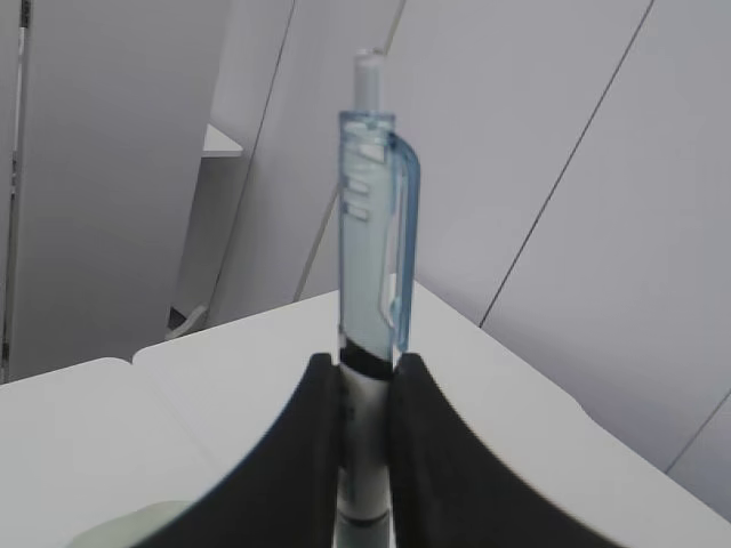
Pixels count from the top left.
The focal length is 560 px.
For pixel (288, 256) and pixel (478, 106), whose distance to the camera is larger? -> pixel (288, 256)
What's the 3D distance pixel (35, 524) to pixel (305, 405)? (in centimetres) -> 54.1
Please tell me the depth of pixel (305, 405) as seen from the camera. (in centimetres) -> 9.4
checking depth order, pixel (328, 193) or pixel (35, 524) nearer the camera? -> pixel (35, 524)
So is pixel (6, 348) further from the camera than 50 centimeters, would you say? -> Yes
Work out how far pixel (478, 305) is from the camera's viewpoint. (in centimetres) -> 113.5
